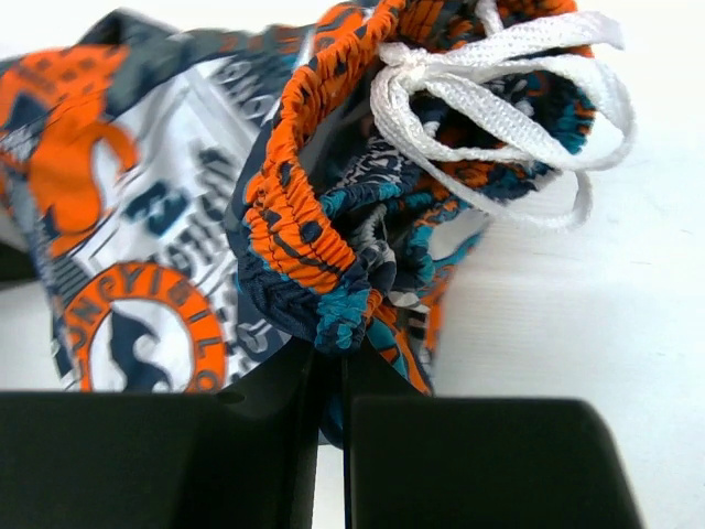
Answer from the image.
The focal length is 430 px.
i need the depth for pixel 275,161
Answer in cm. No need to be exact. 11 centimeters.
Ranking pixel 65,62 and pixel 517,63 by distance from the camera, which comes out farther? Pixel 65,62.
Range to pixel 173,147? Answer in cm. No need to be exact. 28 centimeters.
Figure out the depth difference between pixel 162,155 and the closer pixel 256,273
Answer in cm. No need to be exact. 18 centimeters.
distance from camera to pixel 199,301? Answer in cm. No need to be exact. 32 centimeters.
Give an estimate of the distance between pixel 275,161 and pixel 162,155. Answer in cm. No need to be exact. 22 centimeters.
